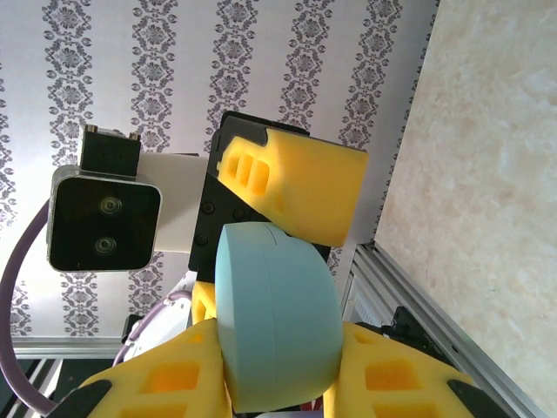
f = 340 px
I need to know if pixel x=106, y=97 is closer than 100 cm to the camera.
yes

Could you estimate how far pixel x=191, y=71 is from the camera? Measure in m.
approximately 0.615 m

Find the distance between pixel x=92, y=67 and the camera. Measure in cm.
approximately 58.3 cm

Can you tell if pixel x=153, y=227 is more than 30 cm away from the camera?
no

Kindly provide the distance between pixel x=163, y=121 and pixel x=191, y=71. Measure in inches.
approximately 4.1 in

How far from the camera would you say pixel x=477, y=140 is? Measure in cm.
approximately 47.5 cm

